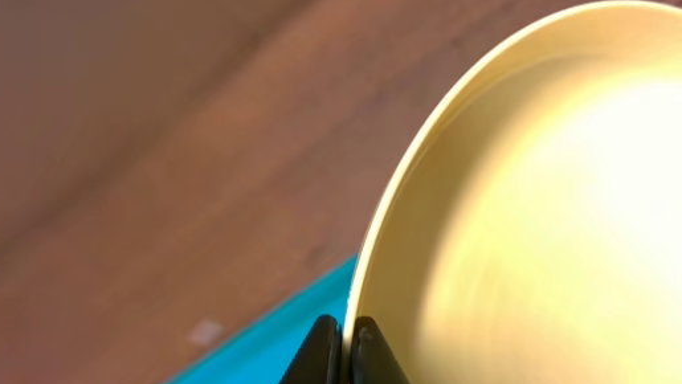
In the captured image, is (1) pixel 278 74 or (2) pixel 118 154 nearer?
(1) pixel 278 74

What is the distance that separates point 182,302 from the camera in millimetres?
420

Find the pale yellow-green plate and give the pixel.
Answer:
[570, 211]

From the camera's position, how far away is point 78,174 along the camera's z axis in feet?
1.772

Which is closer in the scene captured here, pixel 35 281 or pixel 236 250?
pixel 236 250

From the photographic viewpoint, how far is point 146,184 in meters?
0.506

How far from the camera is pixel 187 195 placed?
467mm

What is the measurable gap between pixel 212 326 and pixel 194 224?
0.109m

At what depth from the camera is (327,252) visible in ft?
1.190

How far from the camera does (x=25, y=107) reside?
1.441 ft

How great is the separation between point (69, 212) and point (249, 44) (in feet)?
1.069

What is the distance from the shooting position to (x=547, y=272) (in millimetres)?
129

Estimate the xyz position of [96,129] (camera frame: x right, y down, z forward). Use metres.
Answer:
(-0.283, -0.073, 0.496)

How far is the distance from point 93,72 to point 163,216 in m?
0.165

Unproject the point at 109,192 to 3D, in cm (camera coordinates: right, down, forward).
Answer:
(-28.8, 0.1, 53.5)

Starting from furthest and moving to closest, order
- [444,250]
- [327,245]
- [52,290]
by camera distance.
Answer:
[52,290] > [327,245] > [444,250]

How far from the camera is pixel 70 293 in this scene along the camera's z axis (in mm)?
506
